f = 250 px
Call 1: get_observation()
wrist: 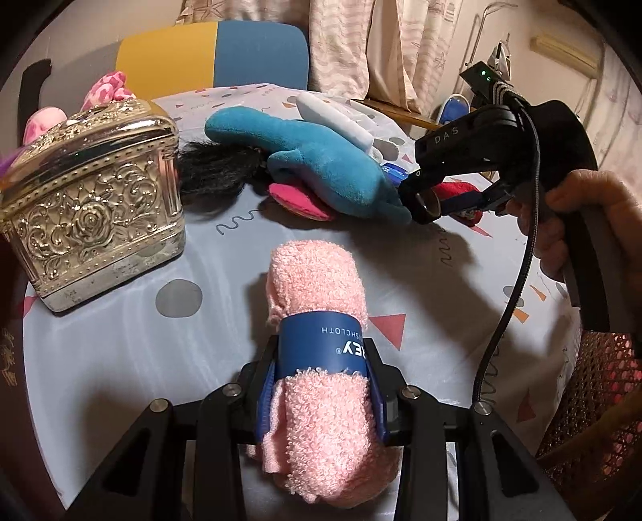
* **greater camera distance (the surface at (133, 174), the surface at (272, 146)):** the surface at (272, 146)
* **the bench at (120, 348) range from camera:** 9.9 cm
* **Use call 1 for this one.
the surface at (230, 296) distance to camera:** 14.1 cm
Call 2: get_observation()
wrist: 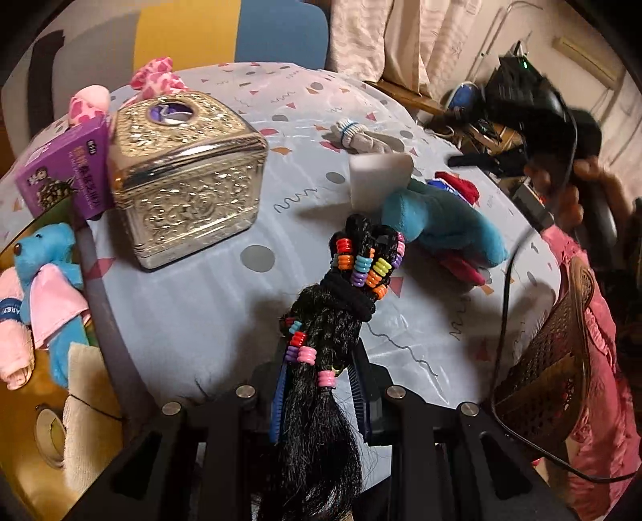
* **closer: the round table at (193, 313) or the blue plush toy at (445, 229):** the round table
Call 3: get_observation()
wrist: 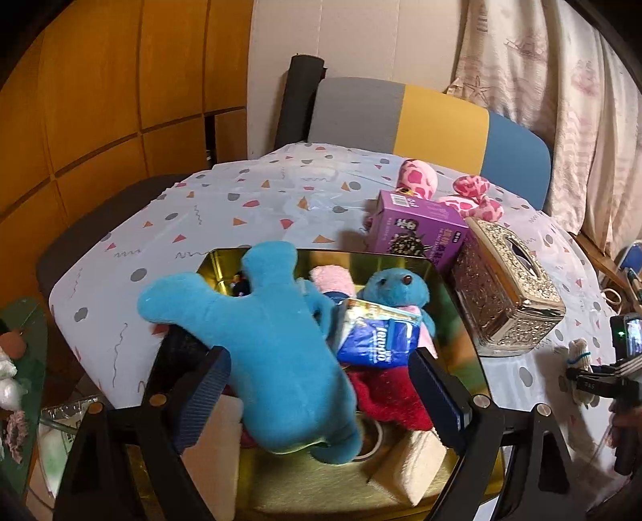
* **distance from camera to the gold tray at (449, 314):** 24.2 cm
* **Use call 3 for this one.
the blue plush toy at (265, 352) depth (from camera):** 15.9 cm
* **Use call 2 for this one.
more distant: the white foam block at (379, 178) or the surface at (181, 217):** the white foam block at (379, 178)
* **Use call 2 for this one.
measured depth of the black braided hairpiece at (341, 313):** 11.0 cm
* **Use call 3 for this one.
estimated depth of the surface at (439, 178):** 67.3 cm
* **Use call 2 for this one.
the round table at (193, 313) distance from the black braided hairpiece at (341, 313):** 12.3 cm
